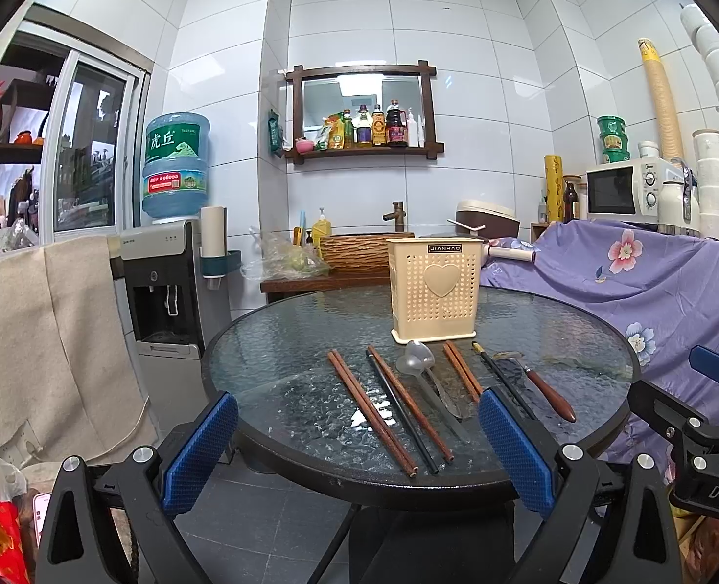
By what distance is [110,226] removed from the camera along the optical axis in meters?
0.814

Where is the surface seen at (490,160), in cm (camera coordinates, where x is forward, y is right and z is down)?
(135.8, 68.0, -69.3)

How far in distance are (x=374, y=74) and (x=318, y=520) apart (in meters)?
1.968

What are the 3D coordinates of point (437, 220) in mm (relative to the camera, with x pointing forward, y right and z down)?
(1440, 391, -358)

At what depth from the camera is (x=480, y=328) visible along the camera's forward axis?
499mm

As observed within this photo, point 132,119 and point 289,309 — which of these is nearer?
point 289,309

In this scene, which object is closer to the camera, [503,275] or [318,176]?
[503,275]

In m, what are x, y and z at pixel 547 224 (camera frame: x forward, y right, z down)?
(1.252, 0.932, -0.343)

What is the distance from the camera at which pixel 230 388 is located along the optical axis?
1.076 feet

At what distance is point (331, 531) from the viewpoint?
72.6 cm

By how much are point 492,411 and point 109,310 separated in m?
1.142

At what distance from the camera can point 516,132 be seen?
4.294 ft

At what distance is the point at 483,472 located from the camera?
0.179 metres

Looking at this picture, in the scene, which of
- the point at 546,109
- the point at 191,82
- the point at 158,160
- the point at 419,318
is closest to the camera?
the point at 419,318

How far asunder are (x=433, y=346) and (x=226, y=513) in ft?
3.135

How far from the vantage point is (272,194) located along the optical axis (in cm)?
120.8

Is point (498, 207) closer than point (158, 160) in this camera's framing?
No

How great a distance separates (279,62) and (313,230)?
3.009ft

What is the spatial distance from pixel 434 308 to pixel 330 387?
0.657 feet

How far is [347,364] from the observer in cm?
39.0

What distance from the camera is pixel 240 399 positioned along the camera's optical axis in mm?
303

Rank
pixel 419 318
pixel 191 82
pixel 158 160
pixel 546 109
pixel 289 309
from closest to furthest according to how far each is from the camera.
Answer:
pixel 419 318
pixel 289 309
pixel 158 160
pixel 191 82
pixel 546 109

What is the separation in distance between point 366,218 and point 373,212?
48mm
